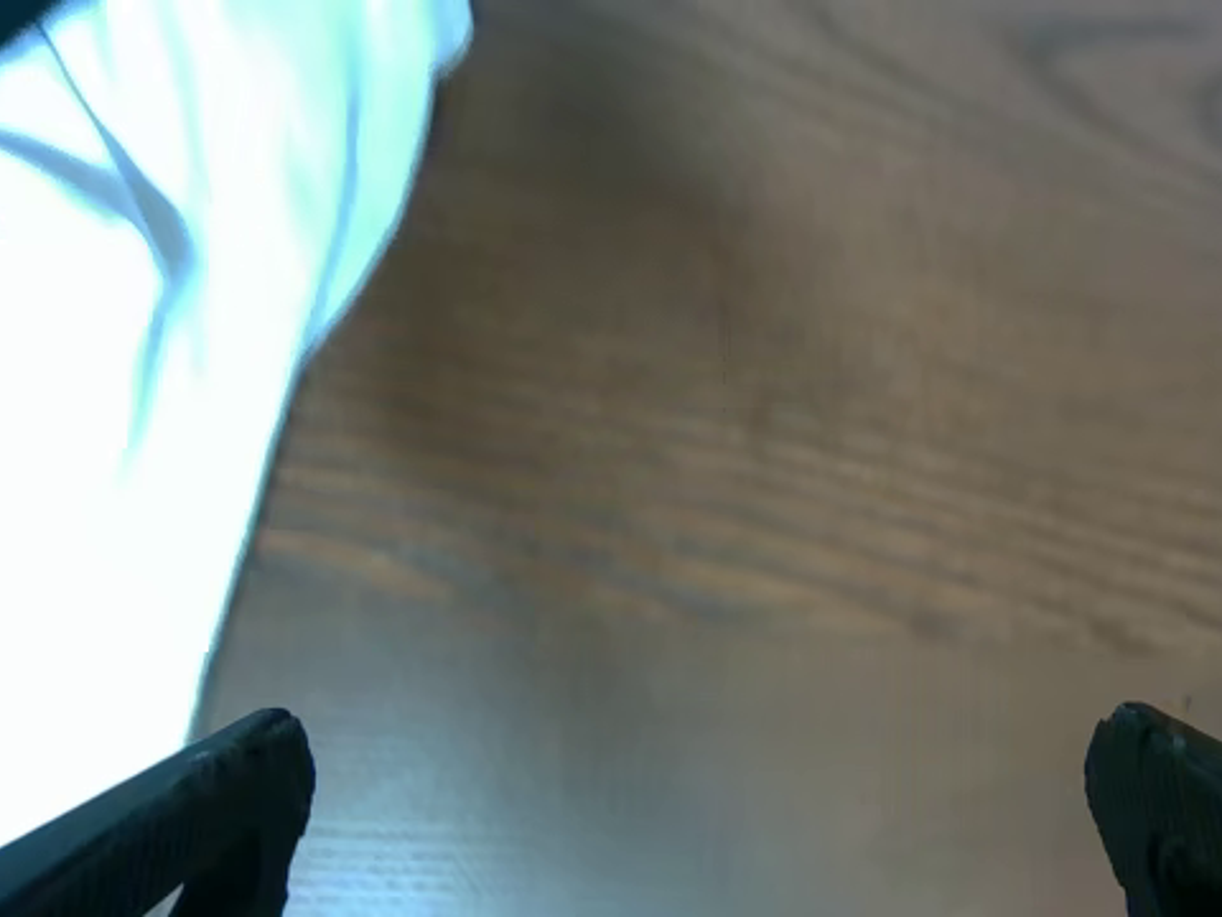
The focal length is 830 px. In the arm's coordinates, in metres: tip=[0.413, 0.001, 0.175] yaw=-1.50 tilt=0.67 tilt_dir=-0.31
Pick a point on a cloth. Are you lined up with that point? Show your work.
Cloth: pixel (146, 187)
Where the gripper would land, going straight down: (542, 647)
Offset right in the picture ≈ -0.115 m
Offset up in the picture ≈ 0.123 m
Picture right, in the arm's axes = (cos(yaw), sin(yaw)) = (cos(-1.50), sin(-1.50)) = (0.071, -0.997)
Picture up, in the arm's axes = (-sin(yaw), cos(yaw)) = (0.997, 0.071)
Move = offset right * picture right + offset up * picture up = -0.115 * (0.071, -0.997) + 0.123 * (0.997, 0.071) = (0.114, 0.123) m
Target = tip + move = (0.413, 0.001) + (0.114, 0.123) = (0.527, 0.124) m
Length of the move = sqrt(0.114^2 + 0.123^2) = 0.168 m
Lined up (within 0.02 m)? 0.168 >= 0.02, so no
